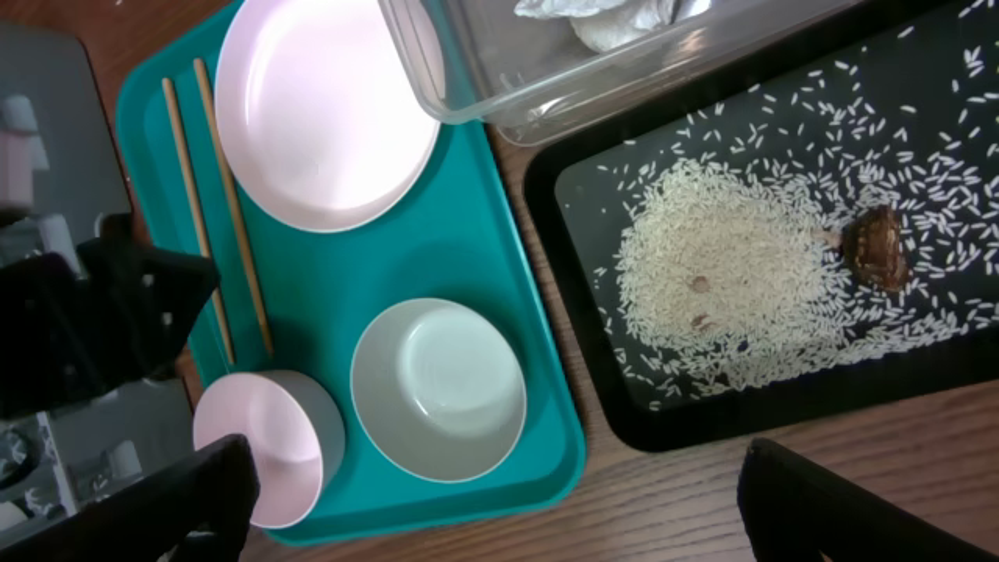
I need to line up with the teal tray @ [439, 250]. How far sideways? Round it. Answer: Just about 4 centimeters to the left.
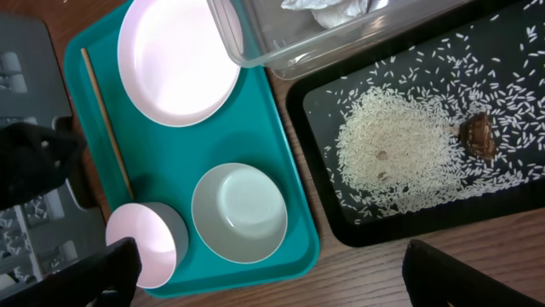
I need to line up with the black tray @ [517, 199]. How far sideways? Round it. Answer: Just about 24 centimeters to the right.
